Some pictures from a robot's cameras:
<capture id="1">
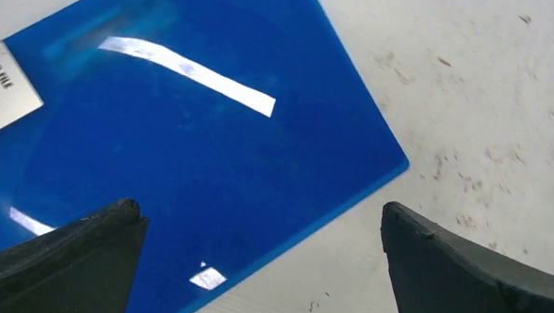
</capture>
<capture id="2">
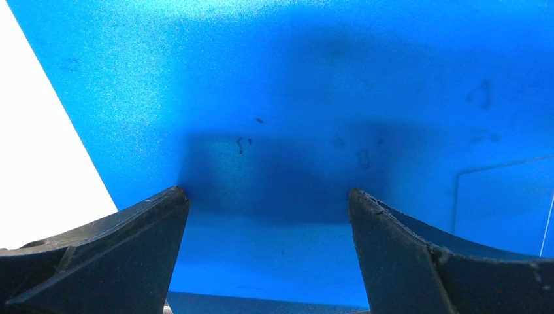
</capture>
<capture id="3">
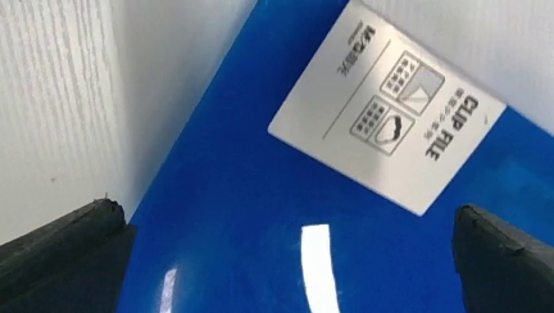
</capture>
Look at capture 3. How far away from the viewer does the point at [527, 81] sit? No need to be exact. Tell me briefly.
About 22 centimetres from the camera.
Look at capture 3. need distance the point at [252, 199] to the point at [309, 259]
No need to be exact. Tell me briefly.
Best guess: 4 centimetres.
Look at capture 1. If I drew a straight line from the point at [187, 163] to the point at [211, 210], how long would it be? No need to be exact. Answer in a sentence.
That's roughly 4 centimetres.
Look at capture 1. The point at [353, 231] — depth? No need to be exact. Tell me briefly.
About 34 centimetres from the camera.
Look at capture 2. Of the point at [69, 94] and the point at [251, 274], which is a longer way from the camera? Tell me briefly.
The point at [251, 274], I'd say.
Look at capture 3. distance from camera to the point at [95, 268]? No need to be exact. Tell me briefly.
13 centimetres.
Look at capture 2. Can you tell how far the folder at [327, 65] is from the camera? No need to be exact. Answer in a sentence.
The camera is 12 centimetres from the folder at [327, 65].
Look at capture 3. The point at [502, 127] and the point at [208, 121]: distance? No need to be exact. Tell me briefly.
Around 11 centimetres, point to point.
